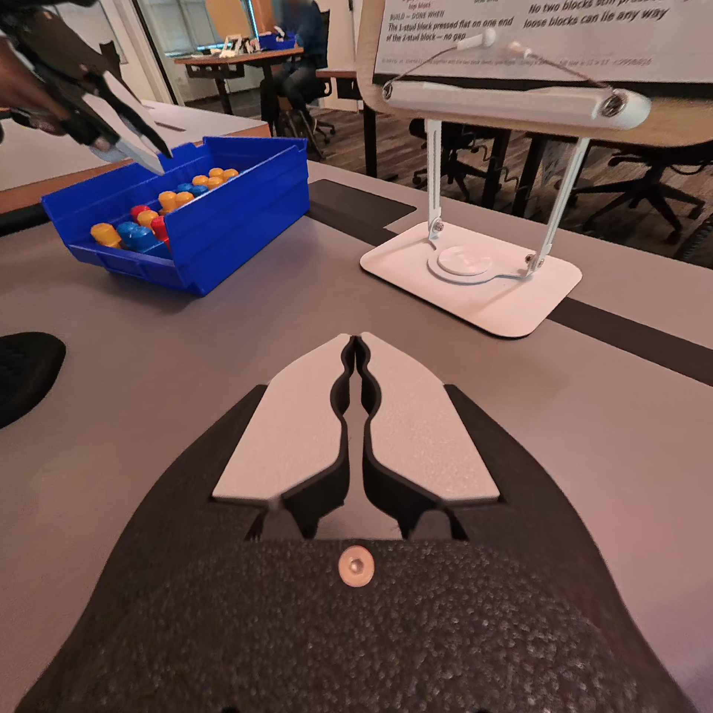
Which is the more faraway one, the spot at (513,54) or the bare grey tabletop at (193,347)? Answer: The bare grey tabletop at (193,347).
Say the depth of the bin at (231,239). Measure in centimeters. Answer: About 38.0 centimeters.
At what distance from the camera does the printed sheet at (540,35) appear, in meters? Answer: About 0.206 meters.
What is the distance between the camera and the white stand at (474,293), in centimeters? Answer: About 32.9 centimeters.
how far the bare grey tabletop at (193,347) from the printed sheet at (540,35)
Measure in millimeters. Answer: About 380 millimeters.
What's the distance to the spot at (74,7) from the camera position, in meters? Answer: About 4.116 meters.
